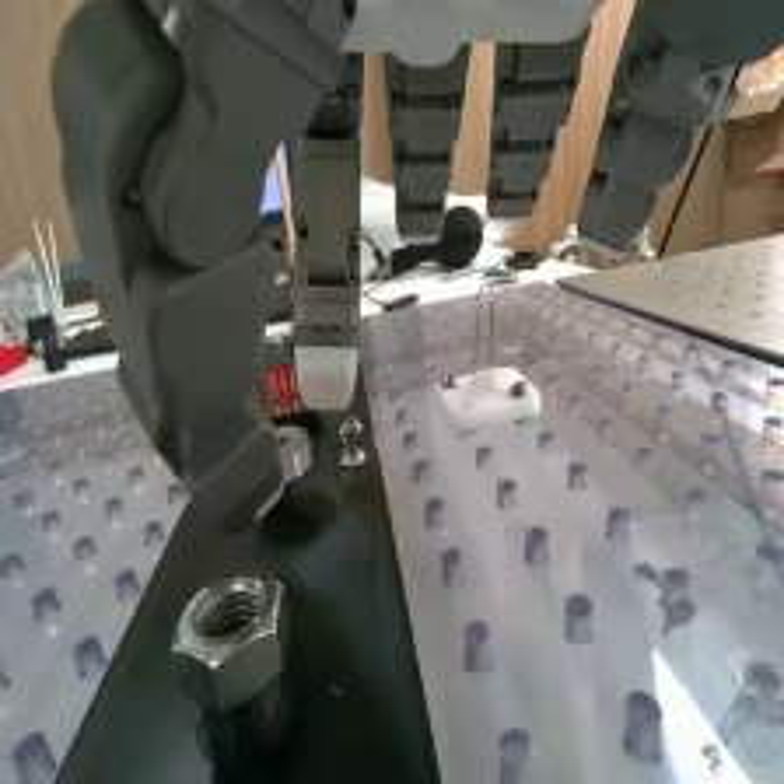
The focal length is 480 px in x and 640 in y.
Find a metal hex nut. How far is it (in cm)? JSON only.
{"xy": [229, 638], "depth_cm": 8.0}
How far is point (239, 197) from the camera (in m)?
0.067
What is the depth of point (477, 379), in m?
0.222
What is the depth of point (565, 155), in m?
2.551
